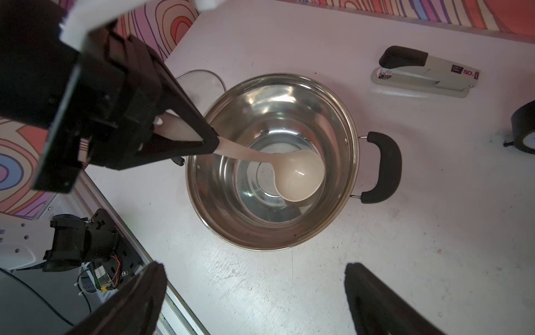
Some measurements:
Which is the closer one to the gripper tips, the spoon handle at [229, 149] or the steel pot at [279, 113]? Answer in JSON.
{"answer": "spoon handle"}
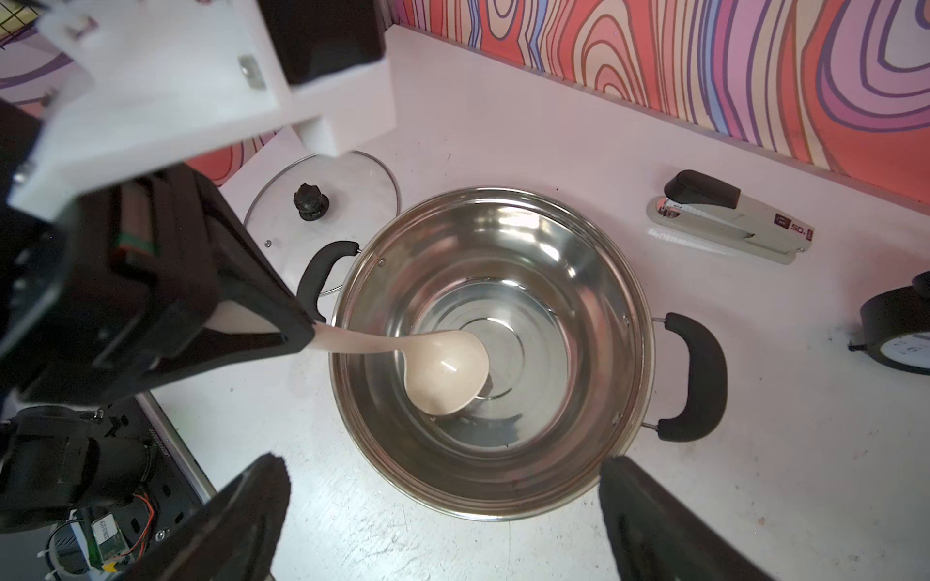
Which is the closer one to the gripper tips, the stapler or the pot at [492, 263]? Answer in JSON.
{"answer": "pot"}
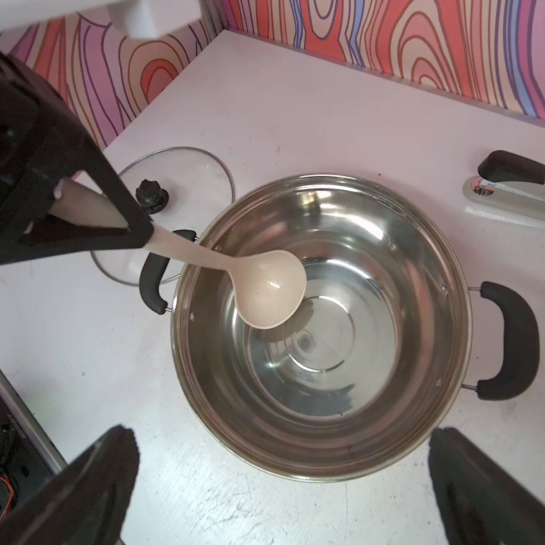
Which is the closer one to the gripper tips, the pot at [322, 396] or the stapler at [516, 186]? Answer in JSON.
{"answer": "pot"}
